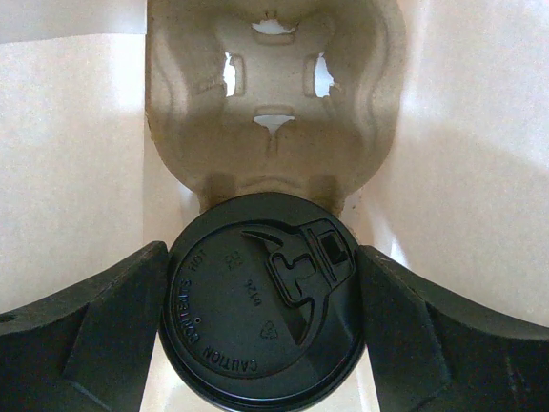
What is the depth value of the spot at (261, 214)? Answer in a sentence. I'd say 13.5 cm.
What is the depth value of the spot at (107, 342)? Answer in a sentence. I'd say 9.0 cm.
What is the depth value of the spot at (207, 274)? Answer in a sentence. I'd say 13.1 cm.
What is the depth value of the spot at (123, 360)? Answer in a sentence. I'd say 10.0 cm.
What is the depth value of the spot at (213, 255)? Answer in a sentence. I'd say 13.3 cm.
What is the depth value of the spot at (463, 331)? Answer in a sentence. I'd say 6.8 cm.
